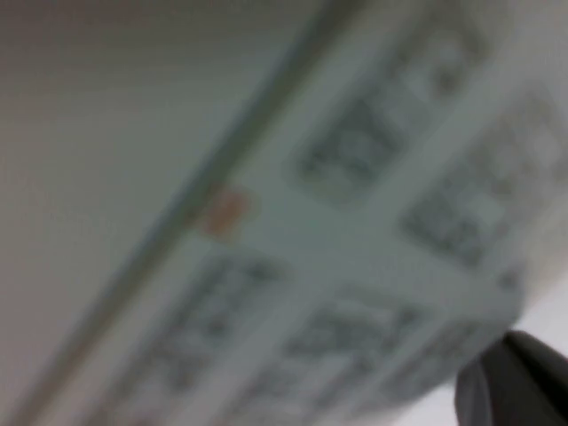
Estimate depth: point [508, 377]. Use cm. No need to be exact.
9 cm
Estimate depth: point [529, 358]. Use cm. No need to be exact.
10 cm
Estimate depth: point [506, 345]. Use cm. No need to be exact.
10 cm
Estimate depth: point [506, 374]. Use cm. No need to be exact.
9 cm
